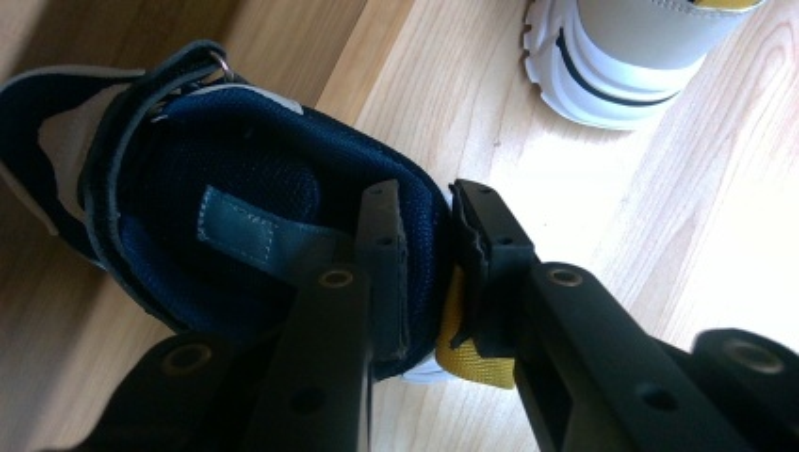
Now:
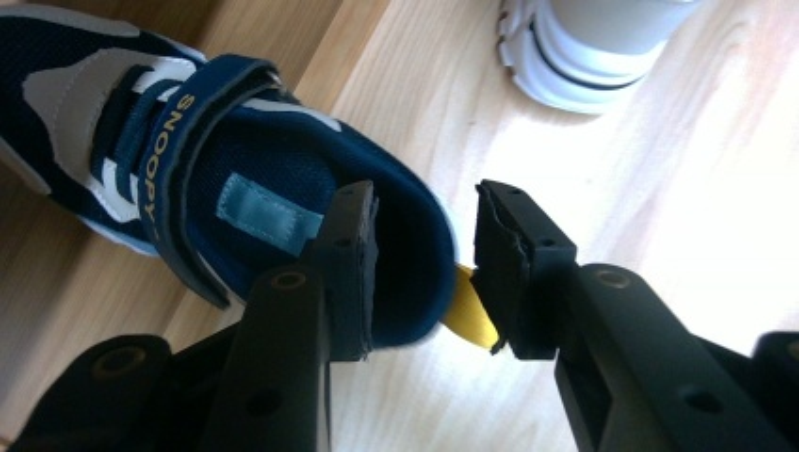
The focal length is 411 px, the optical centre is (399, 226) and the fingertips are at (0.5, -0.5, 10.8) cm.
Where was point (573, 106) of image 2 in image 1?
[604, 123]
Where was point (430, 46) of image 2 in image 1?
[450, 64]
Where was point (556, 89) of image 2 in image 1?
[587, 105]
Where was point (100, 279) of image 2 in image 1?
[116, 324]
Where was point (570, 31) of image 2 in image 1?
[601, 45]
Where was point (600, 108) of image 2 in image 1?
[633, 124]
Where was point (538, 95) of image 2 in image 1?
[566, 112]
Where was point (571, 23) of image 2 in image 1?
[603, 37]
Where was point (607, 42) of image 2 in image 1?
[641, 57]
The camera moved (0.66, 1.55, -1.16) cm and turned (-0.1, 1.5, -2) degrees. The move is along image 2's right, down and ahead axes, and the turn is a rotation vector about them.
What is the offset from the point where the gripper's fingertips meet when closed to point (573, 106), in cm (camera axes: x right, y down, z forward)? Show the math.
Match in image 1: (604, 123)
Lens distortion: small
Without the rotation = (604, 123) rotated by (0.1, -1.5, 2) degrees = (594, 130)
Shift in y = 130 - 106 = 24 px
Pixels from centre = 130 - 226 = -96 px
Depth = (focal length × move down - pixels from centre × move ahead) / shift = (411 × 1.55 - (-96) × (-1.16)) / 24 = (637.05 - 111.36) / 24 = 525.69 / 24 = 21.9 cm
Right of the camera = (x - centre x) × depth / focal length = (573 - 399) × 21.9 / 411 = 9.3 cm
Down from the camera = (y - centre y) × depth / focal length = (106 - 226) × 21.9 / 411 = -6.4 cm
From the fingertips = (right, down, depth) - fingertips = (9.3, -6.4, 21.9) - (0.5, -0.5, 10.8) = (8.8, -5.9, 11.1) cm
Is that point where the fingertips would close? no
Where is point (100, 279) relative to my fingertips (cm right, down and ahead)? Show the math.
Match in image 1: (116, 324)
Lens distortion: small
Without the rotation = (116, 324) rotated by (0.1, -1.5, 2) degrees = (97, 315)
Shift in y = 315 - 279 = 36 px
Pixels from centre = 315 - 226 = 89 px
Depth = (focal length × move down - pixels from centre × move ahead) / shift = (411 × 1.55 - 89 × (-1.16)) / 36 = (637.05 - (-103.24)) / 36 = 740.29 / 36 = 20.6 cm
Right of the camera ≈ -15.2 cm
Down from the camera ≈ 2.7 cm
From the fingertips = (right, down, depth) - fingertips = (-15.2, 2.7, 20.6) - (0.5, -0.5, 10.8) = (-15.7, 3.2, 9.8) cm
Is that point where the fingertips would close? no
